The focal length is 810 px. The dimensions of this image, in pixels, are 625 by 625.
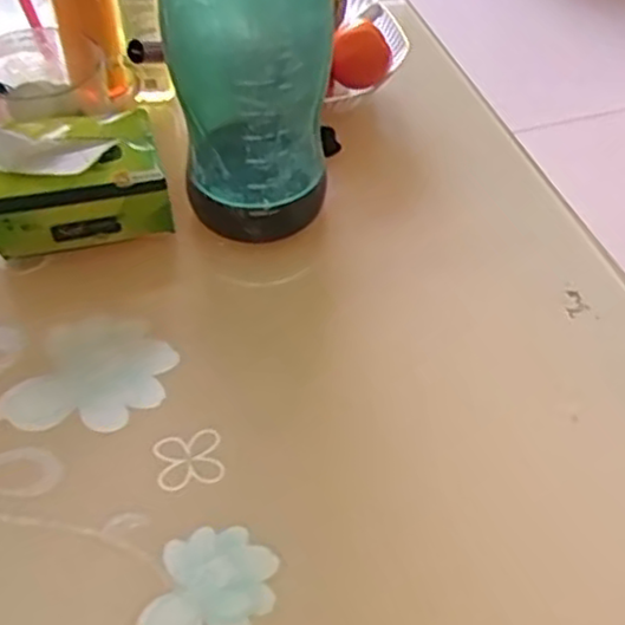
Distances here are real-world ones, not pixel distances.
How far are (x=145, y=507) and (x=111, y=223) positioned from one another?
0.200 meters

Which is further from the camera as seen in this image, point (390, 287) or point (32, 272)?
point (390, 287)

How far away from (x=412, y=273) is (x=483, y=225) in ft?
0.321

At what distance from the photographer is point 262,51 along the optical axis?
1.505ft

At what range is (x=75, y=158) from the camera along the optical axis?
1.796ft

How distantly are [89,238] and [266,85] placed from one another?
173 mm

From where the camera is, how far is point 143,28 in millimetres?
638

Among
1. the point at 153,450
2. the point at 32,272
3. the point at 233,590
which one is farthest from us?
the point at 32,272

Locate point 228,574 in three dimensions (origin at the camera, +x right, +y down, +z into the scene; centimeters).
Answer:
(-4.3, 13.6, 43.5)

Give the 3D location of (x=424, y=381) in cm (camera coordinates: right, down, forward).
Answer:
(9.9, 6.0, 70.2)

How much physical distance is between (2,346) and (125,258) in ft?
0.337

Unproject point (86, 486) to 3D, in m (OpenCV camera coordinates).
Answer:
(-0.124, 0.096, 0.468)

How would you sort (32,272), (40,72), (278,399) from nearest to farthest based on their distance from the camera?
(32,272) < (278,399) < (40,72)

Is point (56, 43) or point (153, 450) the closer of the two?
point (153, 450)

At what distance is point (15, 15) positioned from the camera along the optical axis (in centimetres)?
62.4

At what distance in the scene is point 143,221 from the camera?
1.864 feet

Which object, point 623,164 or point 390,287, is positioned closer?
point 390,287

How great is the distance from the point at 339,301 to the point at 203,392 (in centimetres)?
12.9

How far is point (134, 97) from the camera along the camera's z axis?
0.666m

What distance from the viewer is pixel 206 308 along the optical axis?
0.588 meters

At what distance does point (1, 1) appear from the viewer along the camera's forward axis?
60.8 centimetres

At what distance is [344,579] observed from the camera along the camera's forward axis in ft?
2.172

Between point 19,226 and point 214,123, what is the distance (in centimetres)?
14.4
